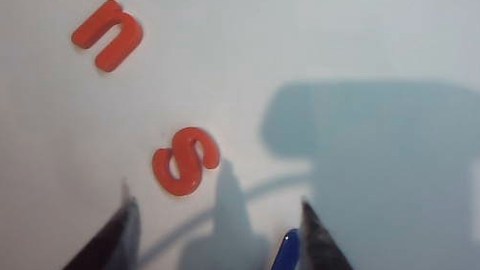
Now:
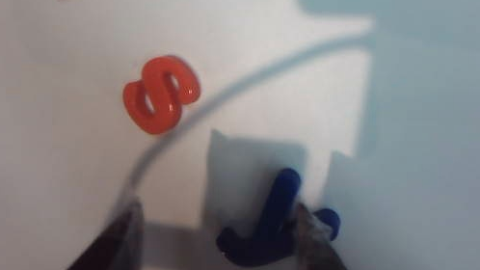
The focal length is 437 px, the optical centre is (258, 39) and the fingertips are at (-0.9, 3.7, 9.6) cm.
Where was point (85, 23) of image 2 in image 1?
[123, 98]
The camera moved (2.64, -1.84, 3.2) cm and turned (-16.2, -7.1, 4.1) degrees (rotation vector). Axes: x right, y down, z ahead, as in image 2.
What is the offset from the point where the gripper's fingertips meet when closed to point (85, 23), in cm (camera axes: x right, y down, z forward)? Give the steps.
Match in image 1: (123, 98)
Lens distortion: small
Without the rotation = (123, 98) rotated by (16.2, 7.1, -4.1) degrees = (181, -19)
Parallax in x = 181 − 85 = 96 px
Pixels from centre = 181 − 258 = -77 px
Depth = (focal length × move right − pixels from centre × move ahead) ÷ parallax = (437 × 2.64 − (-77) × 3.2) ÷ 96 = (1153.68 − (-246.4)) ÷ 96 = 1400.08 ÷ 96 = 14.6 cm
Right of the camera = (x − centre x) × depth ÷ focal length = (85 − 258) × 14.6 ÷ 437 = -5.8 cm
Down from the camera = (y − centre y) × depth ÷ focal length = (23 − 39) × 14.6 ÷ 437 = -0.5 cm
Offset = (right, down, depth) − fingertips = (-5.8, -0.5, 14.6) − (-0.9, 3.7, 9.6) = (-4.9, -4.2, 5.0) cm
Between the fingers? no
